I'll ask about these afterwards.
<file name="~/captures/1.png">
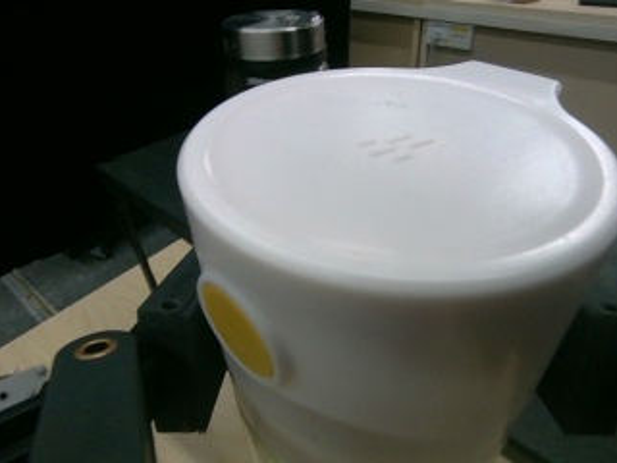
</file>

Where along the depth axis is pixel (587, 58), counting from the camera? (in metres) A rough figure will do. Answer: Approx. 1.2 metres.
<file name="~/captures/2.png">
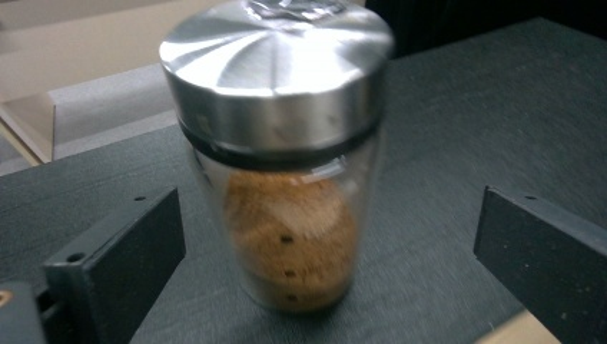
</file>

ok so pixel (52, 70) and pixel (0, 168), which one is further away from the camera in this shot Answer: Pixel (0, 168).
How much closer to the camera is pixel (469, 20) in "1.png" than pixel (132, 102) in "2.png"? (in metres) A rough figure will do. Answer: 0.4 metres.
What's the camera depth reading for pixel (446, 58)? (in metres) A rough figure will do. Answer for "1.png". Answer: Approx. 1.5 metres.
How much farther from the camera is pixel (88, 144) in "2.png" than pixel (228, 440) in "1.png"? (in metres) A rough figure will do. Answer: 1.2 metres.
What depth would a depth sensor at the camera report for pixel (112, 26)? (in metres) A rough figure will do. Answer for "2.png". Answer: Approx. 1.2 metres.
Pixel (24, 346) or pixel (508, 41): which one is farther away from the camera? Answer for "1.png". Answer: Pixel (508, 41).
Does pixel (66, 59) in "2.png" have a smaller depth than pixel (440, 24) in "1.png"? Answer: Yes.
